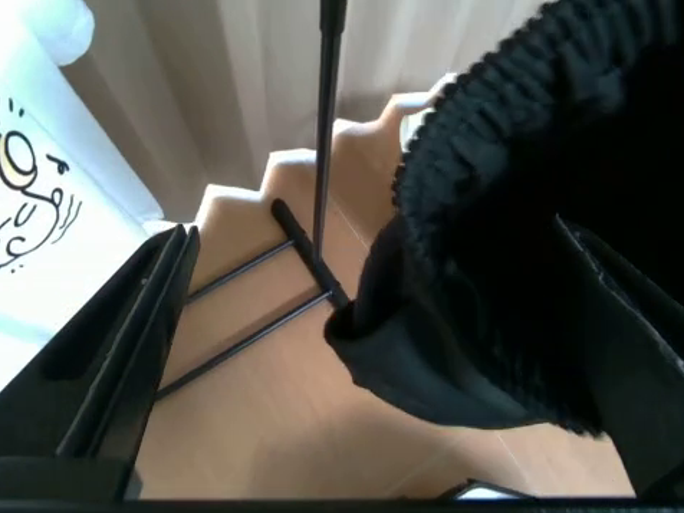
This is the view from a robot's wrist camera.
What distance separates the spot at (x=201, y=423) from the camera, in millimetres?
1014 millimetres
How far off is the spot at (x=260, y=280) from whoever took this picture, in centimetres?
114.8 centimetres
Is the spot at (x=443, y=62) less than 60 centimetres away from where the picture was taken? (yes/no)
No
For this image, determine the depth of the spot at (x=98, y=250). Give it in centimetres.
59.6 centimetres
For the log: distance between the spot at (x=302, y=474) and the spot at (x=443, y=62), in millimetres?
1096 millimetres
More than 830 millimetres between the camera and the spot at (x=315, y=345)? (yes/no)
Yes
